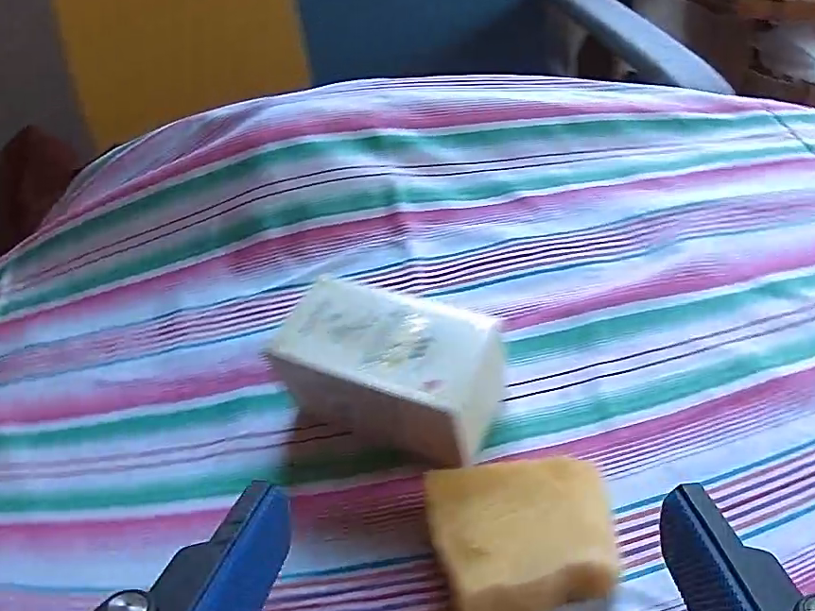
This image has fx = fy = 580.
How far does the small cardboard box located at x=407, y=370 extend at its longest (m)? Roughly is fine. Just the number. 0.10
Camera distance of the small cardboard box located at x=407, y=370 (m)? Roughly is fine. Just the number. 0.23
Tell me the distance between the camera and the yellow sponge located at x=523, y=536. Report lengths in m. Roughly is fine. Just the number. 0.20
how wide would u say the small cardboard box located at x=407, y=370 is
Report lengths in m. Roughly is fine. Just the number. 0.07
